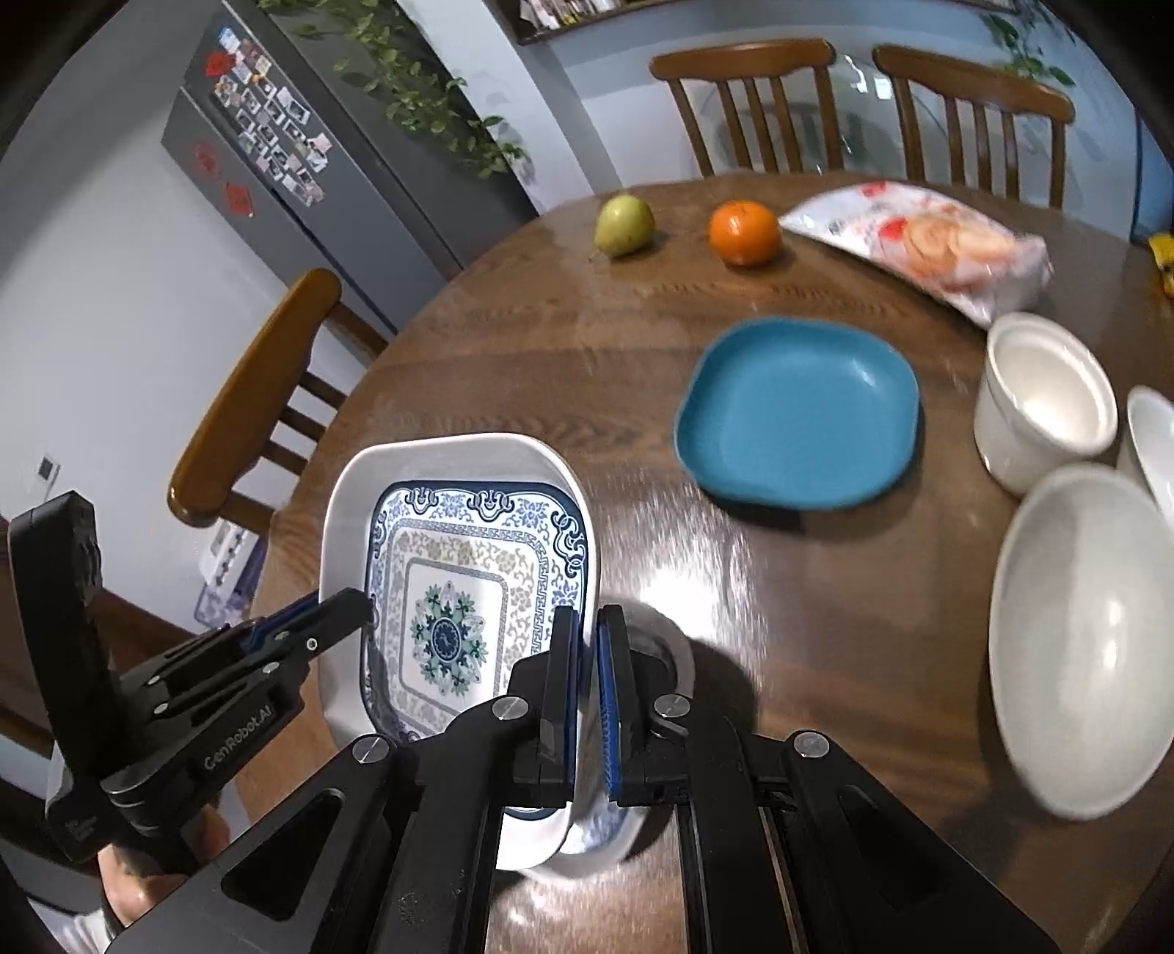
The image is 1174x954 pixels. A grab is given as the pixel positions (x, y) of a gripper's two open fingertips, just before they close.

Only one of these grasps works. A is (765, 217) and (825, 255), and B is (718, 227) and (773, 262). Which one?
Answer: B

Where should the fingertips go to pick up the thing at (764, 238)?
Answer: [[697, 244], [797, 244]]

